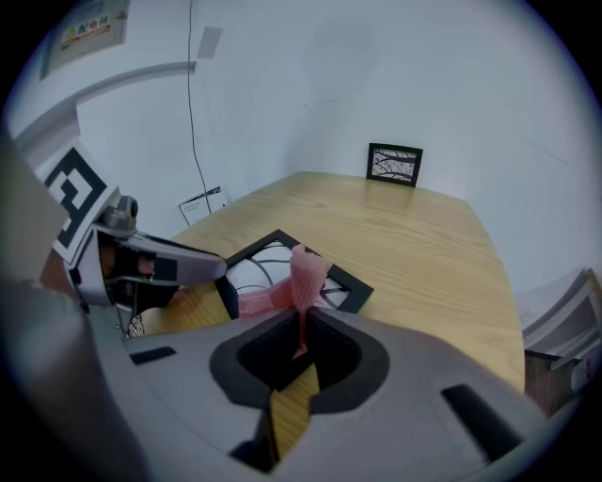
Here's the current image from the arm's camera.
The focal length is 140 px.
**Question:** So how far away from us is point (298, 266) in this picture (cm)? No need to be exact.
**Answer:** Close to 11 cm.

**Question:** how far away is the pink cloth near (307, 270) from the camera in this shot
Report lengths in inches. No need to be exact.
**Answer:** Maybe 4 in.

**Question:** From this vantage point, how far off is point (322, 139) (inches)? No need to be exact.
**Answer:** 17 in, roughly.

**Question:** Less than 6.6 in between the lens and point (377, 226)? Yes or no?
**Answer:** no

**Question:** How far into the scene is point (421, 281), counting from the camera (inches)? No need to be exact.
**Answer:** I'd say 5 in.

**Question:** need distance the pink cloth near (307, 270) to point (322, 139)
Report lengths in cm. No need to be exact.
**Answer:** Around 48 cm, point to point.

